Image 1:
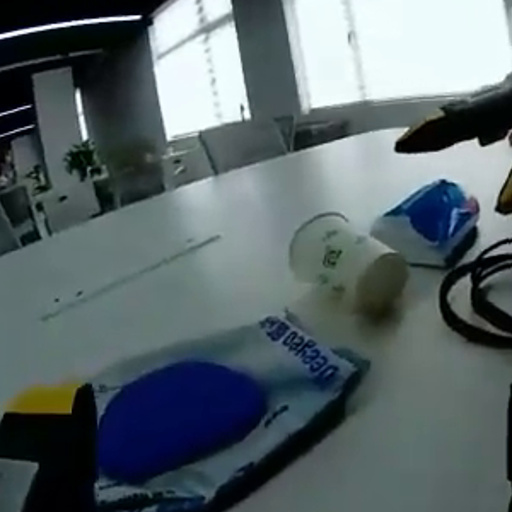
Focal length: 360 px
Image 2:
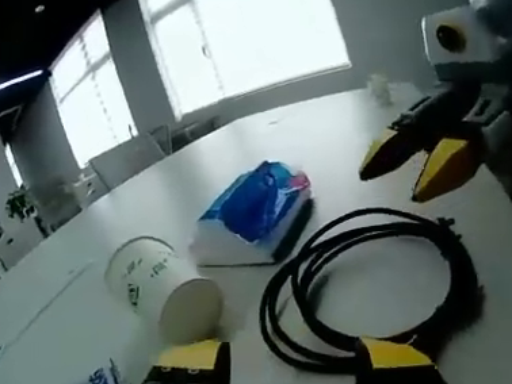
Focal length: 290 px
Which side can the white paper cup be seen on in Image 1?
Right
